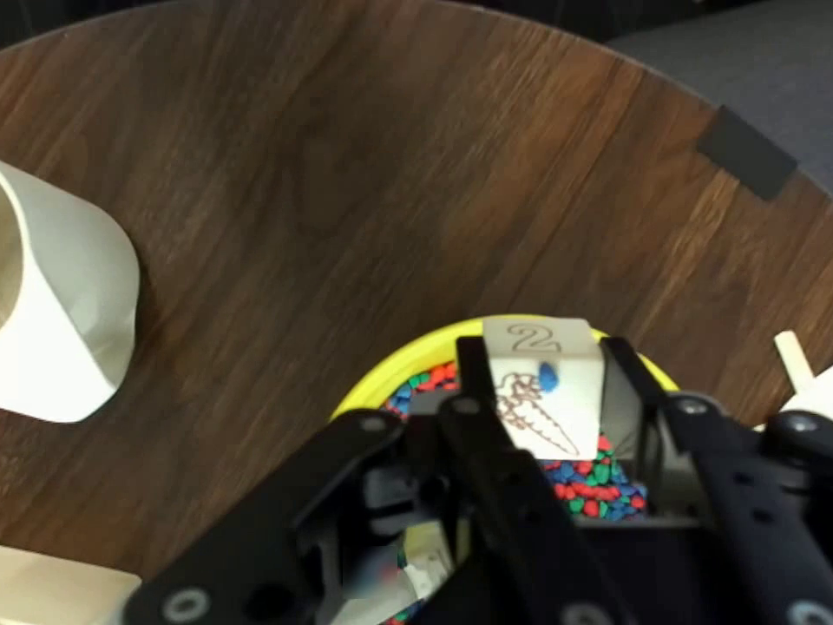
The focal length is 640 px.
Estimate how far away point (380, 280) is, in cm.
31.8
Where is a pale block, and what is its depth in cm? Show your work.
Location: (542, 348)
Endpoints: (544, 318), (544, 458)
Size in the image = 458 - 318 = 140 px
Physical size ≈ 3.8 cm
Depth = focal length × physical size / size in the image = 640 × 3.8 / 140 = 17.4 cm
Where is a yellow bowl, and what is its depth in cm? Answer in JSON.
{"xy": [426, 352], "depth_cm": 26.0}
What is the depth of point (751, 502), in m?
0.092
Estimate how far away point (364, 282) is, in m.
0.318
